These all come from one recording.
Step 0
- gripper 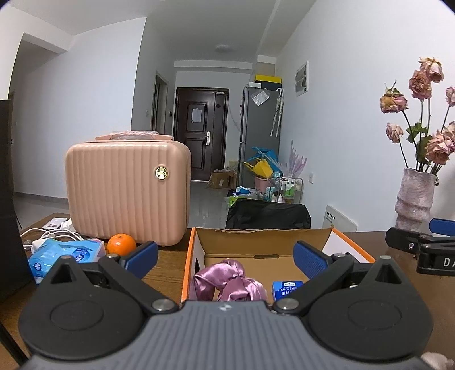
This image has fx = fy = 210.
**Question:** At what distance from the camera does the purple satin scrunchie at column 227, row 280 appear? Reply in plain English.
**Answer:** That's 25.8 cm.

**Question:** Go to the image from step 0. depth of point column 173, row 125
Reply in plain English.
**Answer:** Approximately 448.1 cm.

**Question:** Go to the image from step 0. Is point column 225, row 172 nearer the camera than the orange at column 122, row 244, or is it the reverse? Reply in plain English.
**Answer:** Should be the orange at column 122, row 244.

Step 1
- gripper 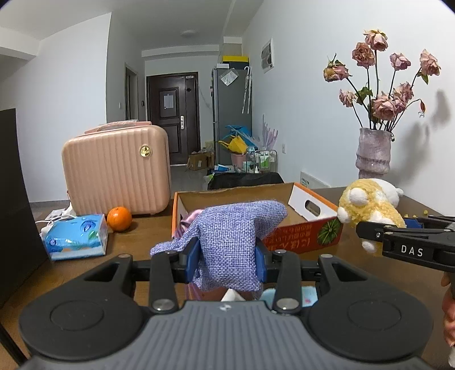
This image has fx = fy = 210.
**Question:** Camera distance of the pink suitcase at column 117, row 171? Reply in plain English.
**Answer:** About 48.5 cm.

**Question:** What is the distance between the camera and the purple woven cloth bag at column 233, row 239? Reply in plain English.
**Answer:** Roughly 13.3 cm from the viewpoint.

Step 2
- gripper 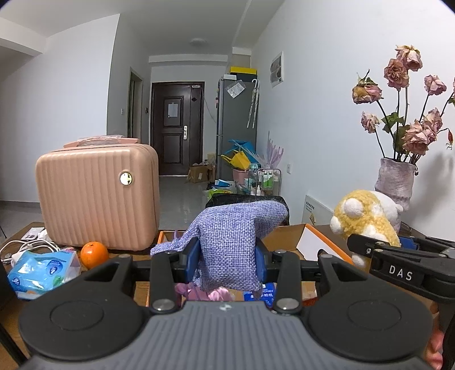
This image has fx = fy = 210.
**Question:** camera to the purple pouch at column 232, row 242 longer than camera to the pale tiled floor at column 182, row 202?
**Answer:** no

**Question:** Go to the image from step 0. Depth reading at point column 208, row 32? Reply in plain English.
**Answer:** 259.0 cm from the camera.

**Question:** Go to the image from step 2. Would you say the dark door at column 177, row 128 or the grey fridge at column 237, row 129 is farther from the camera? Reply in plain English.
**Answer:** The dark door is the more distant one.

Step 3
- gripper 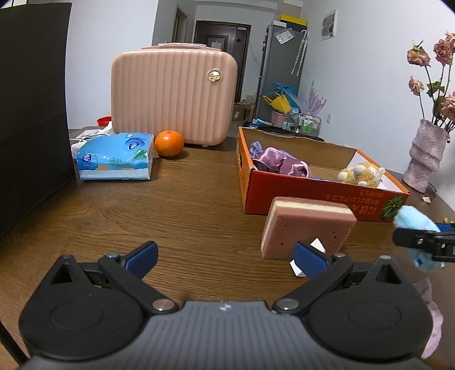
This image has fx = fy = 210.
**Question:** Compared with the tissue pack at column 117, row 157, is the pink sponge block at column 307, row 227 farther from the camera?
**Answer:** no

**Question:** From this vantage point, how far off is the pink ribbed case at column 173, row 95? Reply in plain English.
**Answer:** Somewhere near 43.2 cm.

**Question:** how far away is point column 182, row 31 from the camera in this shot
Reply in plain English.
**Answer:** Roughly 303.7 cm from the viewpoint.

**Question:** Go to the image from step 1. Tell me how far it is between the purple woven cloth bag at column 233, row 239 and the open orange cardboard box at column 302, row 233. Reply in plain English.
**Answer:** About 26.0 cm, straight-line.

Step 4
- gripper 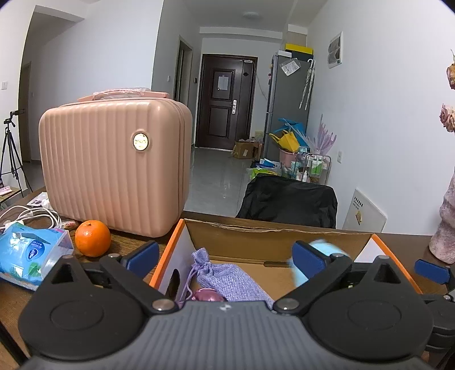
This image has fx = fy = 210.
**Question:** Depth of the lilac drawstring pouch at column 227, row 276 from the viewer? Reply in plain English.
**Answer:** Around 22.2 cm.

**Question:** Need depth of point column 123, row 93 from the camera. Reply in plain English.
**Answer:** Depth: 32.7 cm.

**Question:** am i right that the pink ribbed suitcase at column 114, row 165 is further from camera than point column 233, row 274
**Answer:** yes

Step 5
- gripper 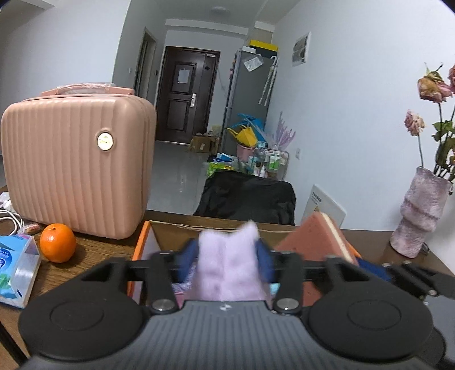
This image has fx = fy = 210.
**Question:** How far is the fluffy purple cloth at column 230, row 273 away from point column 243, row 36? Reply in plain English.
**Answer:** About 461.6 cm, straight-line.

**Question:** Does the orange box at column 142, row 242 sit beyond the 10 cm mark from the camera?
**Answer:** yes

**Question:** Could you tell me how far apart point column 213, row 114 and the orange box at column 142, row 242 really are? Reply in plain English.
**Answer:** 443.0 cm

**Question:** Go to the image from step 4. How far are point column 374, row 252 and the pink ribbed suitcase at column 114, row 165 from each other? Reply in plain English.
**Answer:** I'd say 44.2 cm.

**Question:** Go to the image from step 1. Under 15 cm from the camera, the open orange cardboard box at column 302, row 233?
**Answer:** no

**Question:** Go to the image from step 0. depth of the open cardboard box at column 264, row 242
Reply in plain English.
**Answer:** 44.2 cm from the camera.

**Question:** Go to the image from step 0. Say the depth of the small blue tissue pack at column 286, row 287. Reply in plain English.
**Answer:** Estimated at 30.4 cm.

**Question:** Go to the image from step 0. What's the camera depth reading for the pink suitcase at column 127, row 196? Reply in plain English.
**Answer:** Maybe 41.3 cm.

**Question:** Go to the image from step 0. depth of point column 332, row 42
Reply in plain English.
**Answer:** Somewhere near 122.7 cm.

